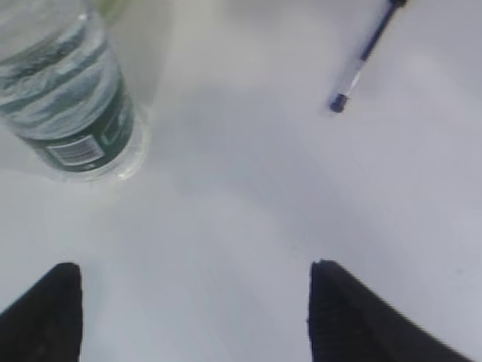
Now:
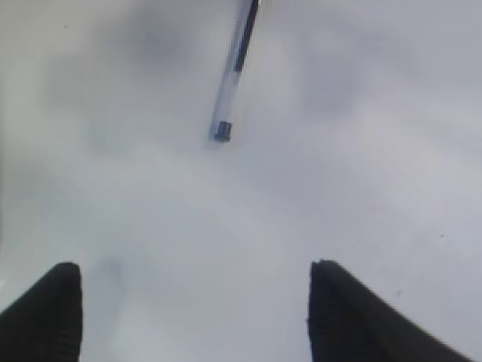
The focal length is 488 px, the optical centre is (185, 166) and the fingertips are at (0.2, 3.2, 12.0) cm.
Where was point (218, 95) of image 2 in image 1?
[342, 74]
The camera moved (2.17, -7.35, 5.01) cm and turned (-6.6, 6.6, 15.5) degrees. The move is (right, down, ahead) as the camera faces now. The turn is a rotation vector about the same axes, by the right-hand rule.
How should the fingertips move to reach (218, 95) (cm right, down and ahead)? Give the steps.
Same point in image 1: (342, 74)
Lens distortion: small
With the camera's turn undone = (342, 74) rotated by (6.6, -6.6, -15.5) degrees = (249, -14)
Shift in y = -14 - 95 = -109 px
Pixels from centre = -14 - 166 = -180 px
Depth = (focal length * move down - pixels from centre * move ahead) / shift = (488 * (-7.35) - (-180) * 5.01) / (-109) = (-3586.8 - (-901.8)) / (-109) = -2685 / (-109) = 24.6 cm
Right of the camera = (x - centre x) * depth / focal length = (218 - 185) * 24.6 / 488 = 1.7 cm
Down from the camera = (y - centre y) * depth / focal length = (95 - 166) * 24.6 / 488 = -3.6 cm
Offset = (right, down, depth) - fingertips = (1.7, -3.6, 24.6) - (0.2, 3.2, 12.0) = (1.5, -6.8, 12.6) cm
Would closing now pinch that exact spot? no
